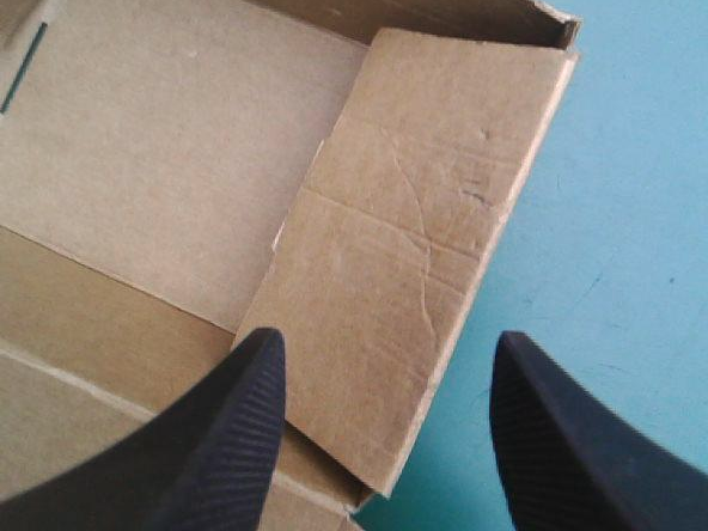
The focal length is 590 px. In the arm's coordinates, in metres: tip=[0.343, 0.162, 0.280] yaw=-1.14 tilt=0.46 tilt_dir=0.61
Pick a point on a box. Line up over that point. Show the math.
Box: at (285, 142)
Spot straight below the gripper: (404, 331)
Error right in the picture ≈ -0.070 m
Error up in the picture ≈ 0.089 m
Picture right, in the arm's axes = (cos(yaw), sin(yaw)) = (cos(-1.14), sin(-1.14)) = (0.418, -0.909)
Picture up, in the arm's axes = (-sin(yaw), cos(yaw)) = (0.909, 0.418)
Move = error right · picture right + error up · picture up = -0.070 · (0.418, -0.909) + 0.089 · (0.909, 0.418) = (0.052, 0.101) m
Target = tip + move = (0.343, 0.162) + (0.052, 0.101) = (0.395, 0.263) m
Length of the move = √(0.052² + 0.101²) = 0.114 m
Lined up already (within 0.02 m)? 0.114 ≥ 0.02, so no
